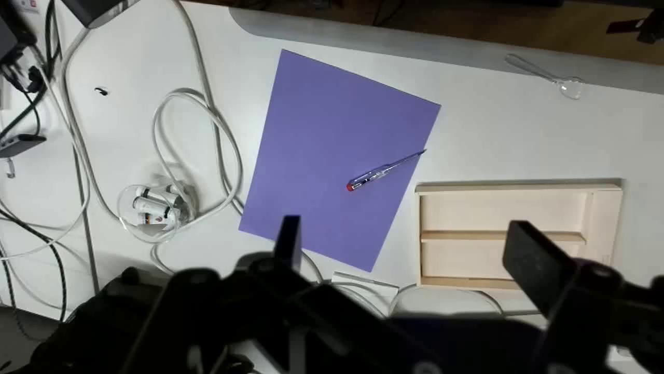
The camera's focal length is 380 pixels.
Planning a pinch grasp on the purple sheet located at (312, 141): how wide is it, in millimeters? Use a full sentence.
The purple sheet located at (312, 141) has a width of 260 millimeters.
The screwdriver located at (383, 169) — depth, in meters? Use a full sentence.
Measured from the camera, the screwdriver located at (383, 169) is 0.624 meters away.
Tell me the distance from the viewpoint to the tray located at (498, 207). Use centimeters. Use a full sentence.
Seen from the camera, the tray located at (498, 207) lies at a depth of 60.6 centimeters.
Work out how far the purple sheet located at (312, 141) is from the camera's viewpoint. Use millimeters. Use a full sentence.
The purple sheet located at (312, 141) sits 633 millimeters from the camera.
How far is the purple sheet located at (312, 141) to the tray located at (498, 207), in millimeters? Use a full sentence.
The distance from the purple sheet located at (312, 141) to the tray located at (498, 207) is 318 millimeters.
